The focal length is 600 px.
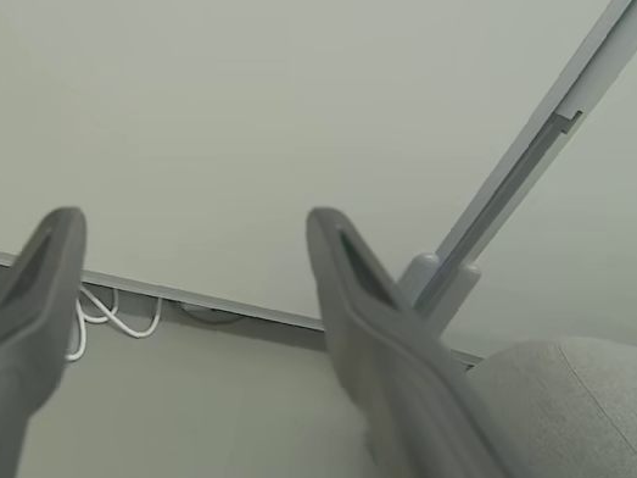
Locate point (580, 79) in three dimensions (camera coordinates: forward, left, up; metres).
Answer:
(0.815, -0.337, 0.208)

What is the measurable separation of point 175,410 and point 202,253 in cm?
20.9

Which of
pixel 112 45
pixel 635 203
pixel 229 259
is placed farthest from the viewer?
pixel 635 203

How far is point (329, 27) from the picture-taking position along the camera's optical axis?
0.669 meters

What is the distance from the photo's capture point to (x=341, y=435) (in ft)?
2.929

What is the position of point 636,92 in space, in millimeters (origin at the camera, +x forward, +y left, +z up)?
(840, -416, 196)

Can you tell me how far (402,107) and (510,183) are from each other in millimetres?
223

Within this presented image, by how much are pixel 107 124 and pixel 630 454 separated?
0.598 meters

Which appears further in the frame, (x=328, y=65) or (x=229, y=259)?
(x=229, y=259)

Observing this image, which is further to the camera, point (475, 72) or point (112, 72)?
point (475, 72)

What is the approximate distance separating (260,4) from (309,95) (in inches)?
5.09

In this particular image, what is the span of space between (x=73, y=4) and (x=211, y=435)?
0.550m

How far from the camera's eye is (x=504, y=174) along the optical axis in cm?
87.0

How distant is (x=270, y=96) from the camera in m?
0.699

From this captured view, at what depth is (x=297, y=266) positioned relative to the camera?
87.1 cm

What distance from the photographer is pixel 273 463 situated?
31.24 inches

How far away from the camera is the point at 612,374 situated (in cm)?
62.1

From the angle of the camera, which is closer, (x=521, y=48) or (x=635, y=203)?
(x=521, y=48)

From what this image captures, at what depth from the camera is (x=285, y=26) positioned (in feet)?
2.139

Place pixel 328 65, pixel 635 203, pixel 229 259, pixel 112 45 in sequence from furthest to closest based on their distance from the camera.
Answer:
pixel 635 203
pixel 229 259
pixel 328 65
pixel 112 45

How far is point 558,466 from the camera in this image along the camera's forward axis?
0.570m

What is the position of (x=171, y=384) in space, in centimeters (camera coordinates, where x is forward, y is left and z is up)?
(80.8, 19.9, -19.8)

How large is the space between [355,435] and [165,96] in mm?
556
